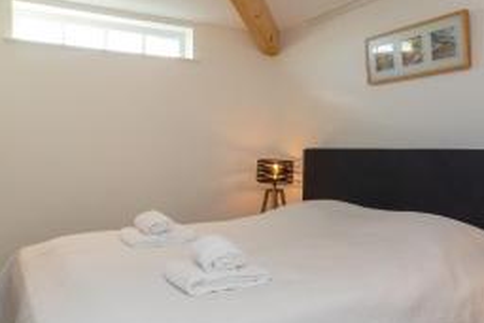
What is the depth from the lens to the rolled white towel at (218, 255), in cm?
172.7
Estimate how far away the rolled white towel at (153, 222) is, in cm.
236.9
